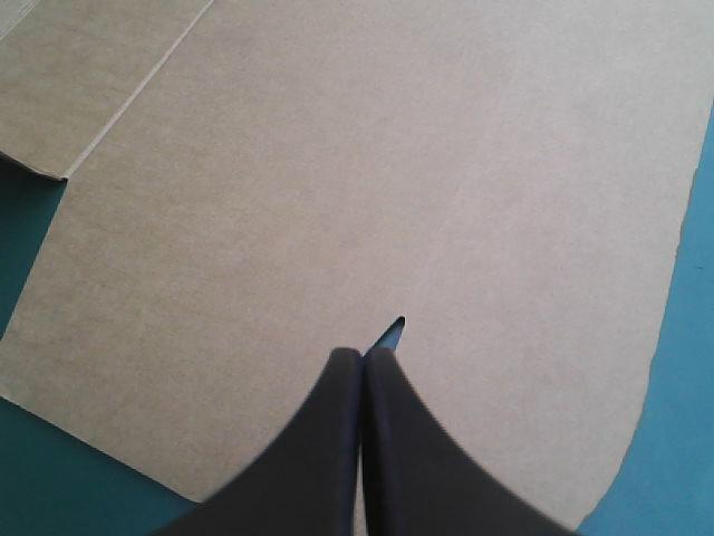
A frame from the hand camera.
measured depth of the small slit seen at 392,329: 23.5 centimeters.
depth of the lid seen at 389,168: 27.0 centimeters.
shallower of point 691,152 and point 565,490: Point 565,490.
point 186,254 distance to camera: 25.2 centimeters.
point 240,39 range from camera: 30.4 centimeters.
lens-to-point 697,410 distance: 22.0 centimeters.
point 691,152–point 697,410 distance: 12.3 centimeters.
